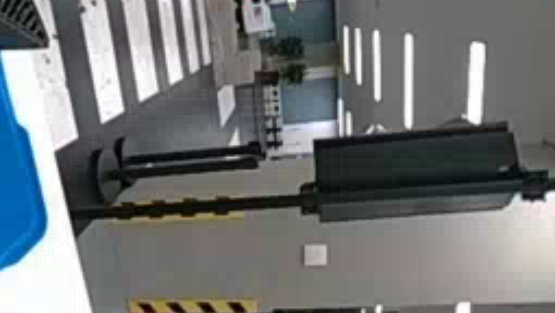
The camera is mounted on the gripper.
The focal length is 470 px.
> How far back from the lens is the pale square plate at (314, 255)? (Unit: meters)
2.66
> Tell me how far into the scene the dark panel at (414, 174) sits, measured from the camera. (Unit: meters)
1.78
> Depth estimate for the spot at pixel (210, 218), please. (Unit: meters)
2.62
